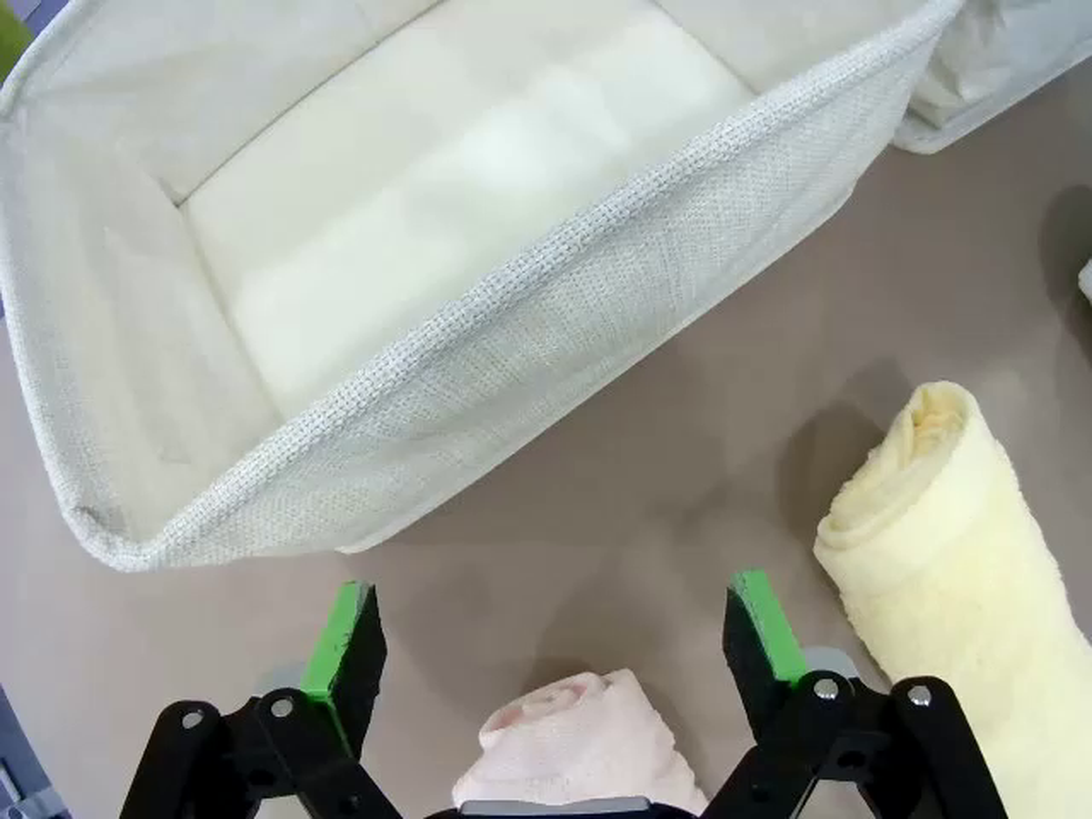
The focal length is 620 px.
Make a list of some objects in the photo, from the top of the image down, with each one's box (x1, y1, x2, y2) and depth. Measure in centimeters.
1. white fabric basket: [0, 0, 959, 570]; 17.6 cm
2. yellow rolled towel: [814, 382, 1092, 819]; 15.9 cm

